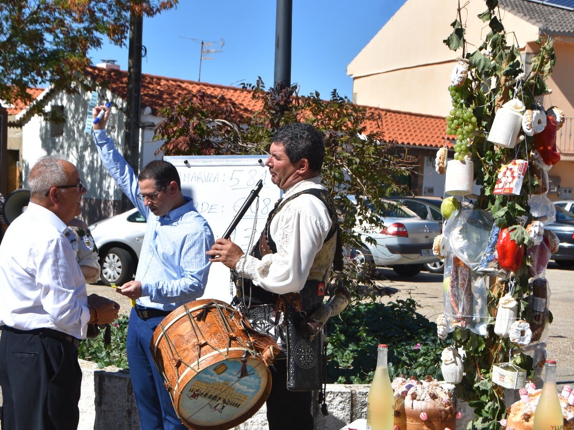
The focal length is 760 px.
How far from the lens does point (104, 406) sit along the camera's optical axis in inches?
198

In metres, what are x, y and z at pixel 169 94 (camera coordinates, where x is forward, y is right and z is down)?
(21.82, -3.39, -3.49)

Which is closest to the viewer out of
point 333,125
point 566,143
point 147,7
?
point 333,125

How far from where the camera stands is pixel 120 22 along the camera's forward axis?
1683 centimetres

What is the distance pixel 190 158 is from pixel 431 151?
21173mm

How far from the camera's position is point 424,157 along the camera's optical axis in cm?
2560

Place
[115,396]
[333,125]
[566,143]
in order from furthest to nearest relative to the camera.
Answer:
[566,143]
[333,125]
[115,396]

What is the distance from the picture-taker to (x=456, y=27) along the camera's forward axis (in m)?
4.47

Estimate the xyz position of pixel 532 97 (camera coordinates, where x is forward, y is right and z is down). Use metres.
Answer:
(4.23, 1.34, -0.64)

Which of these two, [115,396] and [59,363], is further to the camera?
[115,396]

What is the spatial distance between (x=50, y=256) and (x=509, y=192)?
2347 mm

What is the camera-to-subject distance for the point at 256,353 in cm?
341

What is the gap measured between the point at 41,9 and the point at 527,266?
14.9 metres

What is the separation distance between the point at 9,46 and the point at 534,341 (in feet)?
48.3

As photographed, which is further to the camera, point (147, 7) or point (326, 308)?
point (147, 7)

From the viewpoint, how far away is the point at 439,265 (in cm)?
1595

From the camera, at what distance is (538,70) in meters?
4.29

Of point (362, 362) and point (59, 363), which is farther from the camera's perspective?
point (362, 362)

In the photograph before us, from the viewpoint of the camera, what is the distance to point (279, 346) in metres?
3.58

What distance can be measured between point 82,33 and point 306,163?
14514mm

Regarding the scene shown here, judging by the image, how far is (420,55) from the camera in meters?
31.8

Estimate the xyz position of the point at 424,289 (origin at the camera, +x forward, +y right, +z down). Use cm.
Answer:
(1357, 242, 131)

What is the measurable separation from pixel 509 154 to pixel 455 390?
4.71 feet
